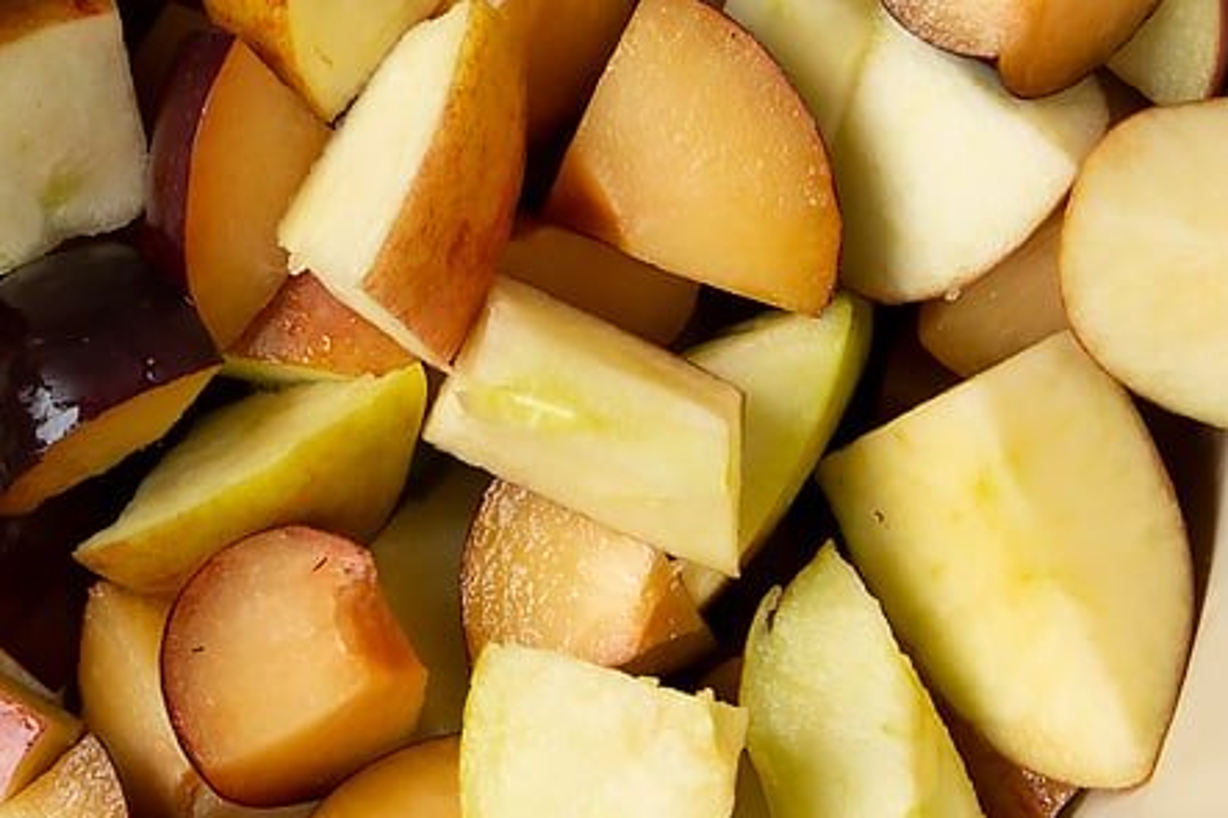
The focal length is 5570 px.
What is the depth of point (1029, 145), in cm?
55.8
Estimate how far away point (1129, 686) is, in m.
0.553
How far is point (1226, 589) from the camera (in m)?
0.558
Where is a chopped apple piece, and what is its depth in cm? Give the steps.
Location: (1029, 564)
Endpoints: (954, 389), (1129, 783)
Span in the image = √((1129 − 954)² + (783 − 389)²) = 431 px
True span ≈ 4.3 cm
Distance = focal length × true span / span in the image = 5570 × 4.3 / 431 = 55.6 cm
